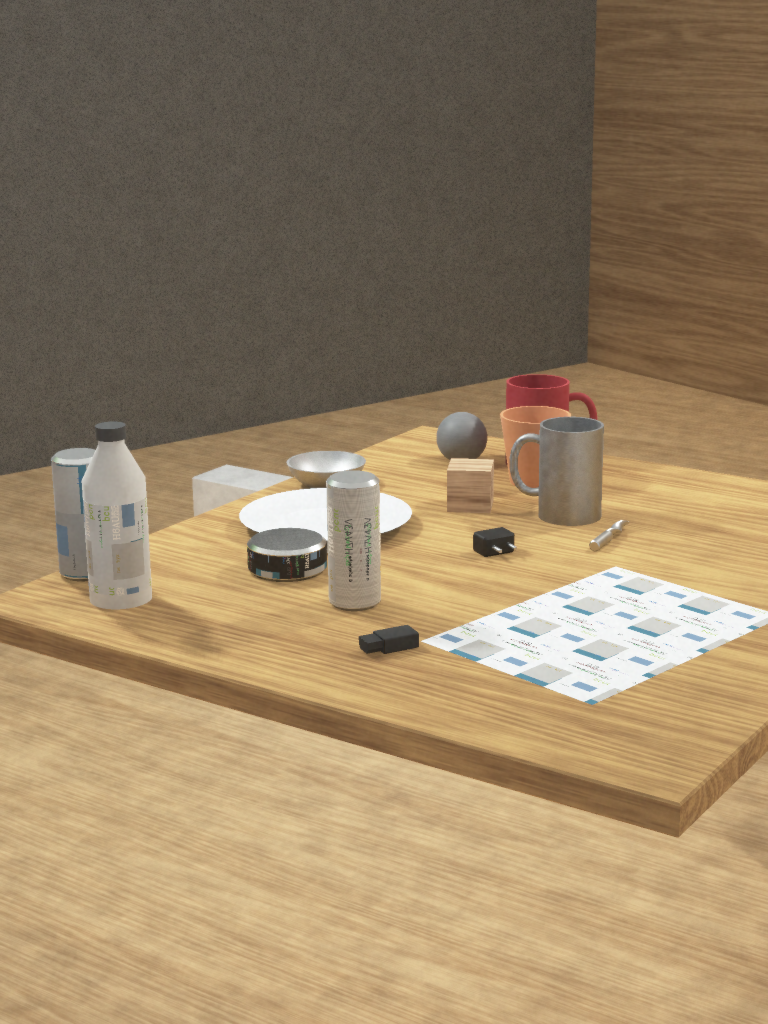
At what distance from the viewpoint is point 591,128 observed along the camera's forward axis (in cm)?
634.2

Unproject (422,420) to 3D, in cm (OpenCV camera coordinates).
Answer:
(13.3, -31.6, 578.2)

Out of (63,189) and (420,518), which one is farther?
(63,189)

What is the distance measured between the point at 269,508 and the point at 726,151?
428.9 cm

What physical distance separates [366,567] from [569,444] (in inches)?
14.02

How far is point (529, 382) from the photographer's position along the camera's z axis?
2190 mm

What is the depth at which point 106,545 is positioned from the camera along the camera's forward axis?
1.672m

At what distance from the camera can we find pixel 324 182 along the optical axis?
566.4cm

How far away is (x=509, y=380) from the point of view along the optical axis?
2163 millimetres

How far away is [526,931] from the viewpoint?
105.52 inches

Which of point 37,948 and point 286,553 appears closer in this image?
point 286,553

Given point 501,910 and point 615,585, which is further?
point 501,910

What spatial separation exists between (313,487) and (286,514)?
0.108 m

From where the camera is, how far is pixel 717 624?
1.634m

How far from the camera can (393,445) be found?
2274 millimetres

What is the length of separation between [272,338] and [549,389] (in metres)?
3.645

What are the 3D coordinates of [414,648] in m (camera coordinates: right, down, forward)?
(0.029, 0.129, 1.585)
